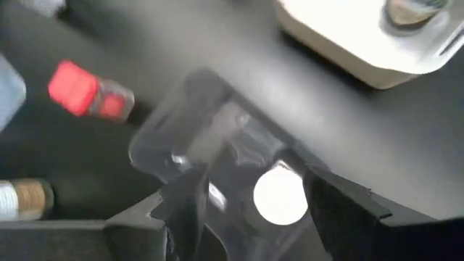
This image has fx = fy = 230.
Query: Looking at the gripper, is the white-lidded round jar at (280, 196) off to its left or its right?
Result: right
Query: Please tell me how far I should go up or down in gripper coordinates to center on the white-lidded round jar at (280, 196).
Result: down by 59 mm
